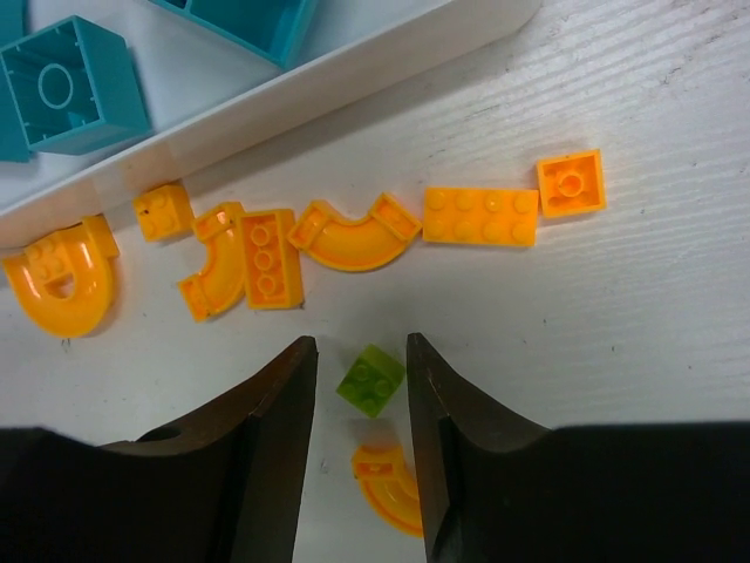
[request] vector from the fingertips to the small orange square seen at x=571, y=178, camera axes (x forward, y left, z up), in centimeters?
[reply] (-2.5, -5.8, 4.8)
